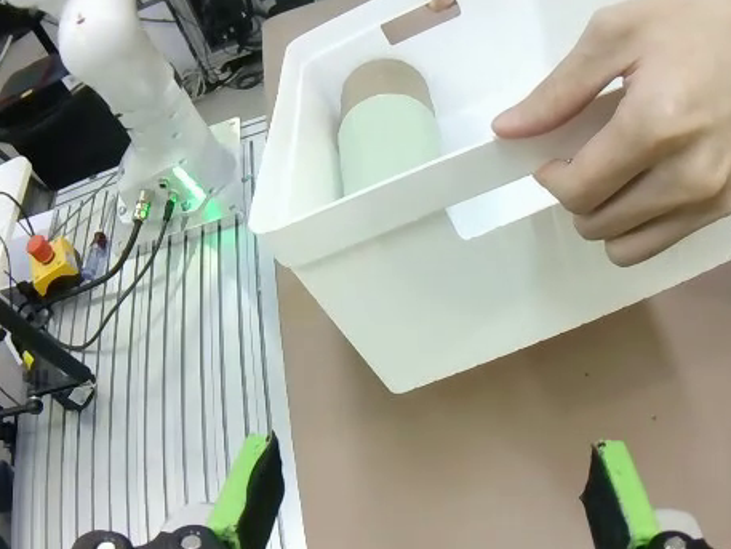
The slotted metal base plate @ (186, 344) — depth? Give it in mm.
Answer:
779 mm from the camera.
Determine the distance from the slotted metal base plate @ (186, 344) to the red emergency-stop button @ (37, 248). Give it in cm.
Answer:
approx 32.3 cm
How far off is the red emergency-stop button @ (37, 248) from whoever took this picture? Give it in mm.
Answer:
I'd say 836 mm.
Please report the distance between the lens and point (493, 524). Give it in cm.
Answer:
Depth: 43.2 cm.
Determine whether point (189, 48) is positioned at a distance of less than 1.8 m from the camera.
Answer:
no
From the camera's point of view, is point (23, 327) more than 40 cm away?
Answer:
yes
